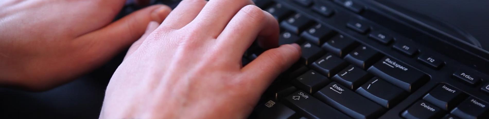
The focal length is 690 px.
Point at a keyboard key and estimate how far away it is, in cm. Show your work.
Location: (398, 74)
Edge pixels: (373, 65), (424, 83)
Apparent size = √((424 - 373)² + (83 - 65)²) = 54 px
Actual size ≈ 3.1 cm
Distance from the camera = focal length · actual size / apparent size = 690 · 3.1 / 54 = 39.6 cm
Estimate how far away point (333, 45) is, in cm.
42.7
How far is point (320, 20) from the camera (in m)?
0.453
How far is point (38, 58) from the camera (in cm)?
43.6
